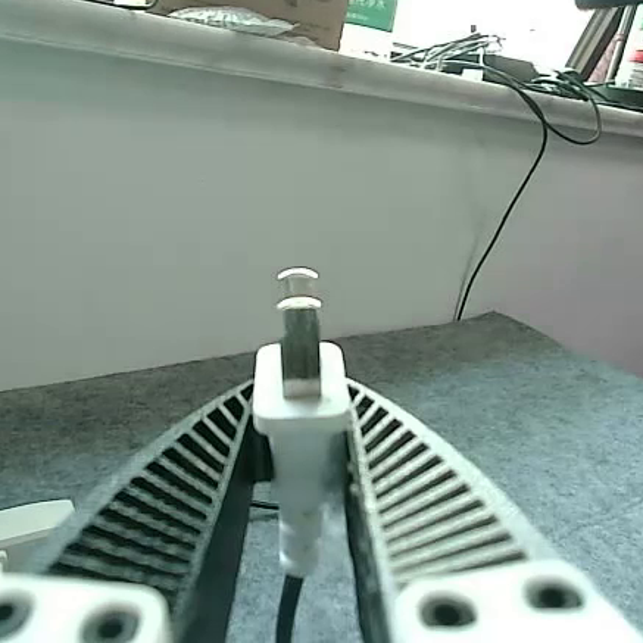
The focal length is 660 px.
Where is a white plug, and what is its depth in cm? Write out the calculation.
Position in the image: (299, 392)
Opposite edges: (255, 423), (349, 423)
Size in pixels = 349 − 255 = 94 px
True size ≈ 1.6 cm
Distance from the camera = focal length × true size / size in pixels = 660 × 1.6 / 94 = 11.2 cm
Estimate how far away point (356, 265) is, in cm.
66.1
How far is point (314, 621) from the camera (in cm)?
29.9
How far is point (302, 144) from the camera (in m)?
0.573
